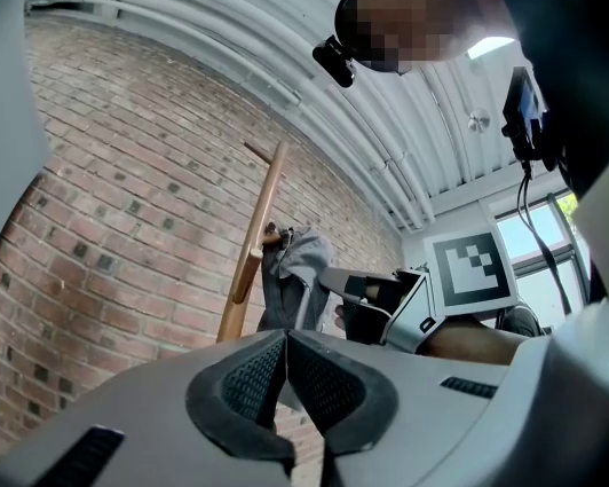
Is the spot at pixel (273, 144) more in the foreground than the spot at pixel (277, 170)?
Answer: Nope.
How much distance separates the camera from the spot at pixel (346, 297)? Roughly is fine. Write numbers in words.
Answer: One hundred seventy-one millimetres.
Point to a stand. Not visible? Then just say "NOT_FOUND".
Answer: (256, 256)
